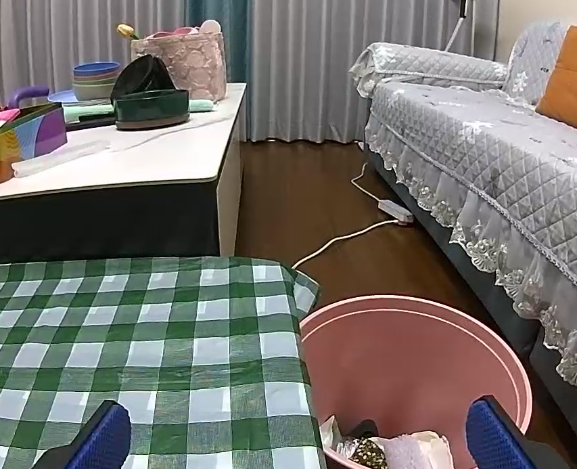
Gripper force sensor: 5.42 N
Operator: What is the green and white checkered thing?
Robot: A checkered cloth
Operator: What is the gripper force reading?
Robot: 5.42 N
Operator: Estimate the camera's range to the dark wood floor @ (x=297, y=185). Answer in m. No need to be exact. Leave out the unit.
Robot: 1.7
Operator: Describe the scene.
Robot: This is an indoor room with a dark wood floor and grey curtains at the back. A white-topped table holding bowls and a basket stands on the left, and a seat with a quilted, lace-trimmed cover is on the right. In front are a green and white checkered cloth and a round pink tub with some items inside, with two gripper fingers at the bottom edge.
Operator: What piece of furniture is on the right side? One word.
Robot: Sofa
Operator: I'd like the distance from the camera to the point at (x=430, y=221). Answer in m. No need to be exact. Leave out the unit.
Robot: 1.1
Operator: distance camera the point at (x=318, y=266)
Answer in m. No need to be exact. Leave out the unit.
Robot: 1.1
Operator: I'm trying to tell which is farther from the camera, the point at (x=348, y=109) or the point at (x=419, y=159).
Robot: point at (x=348, y=109)
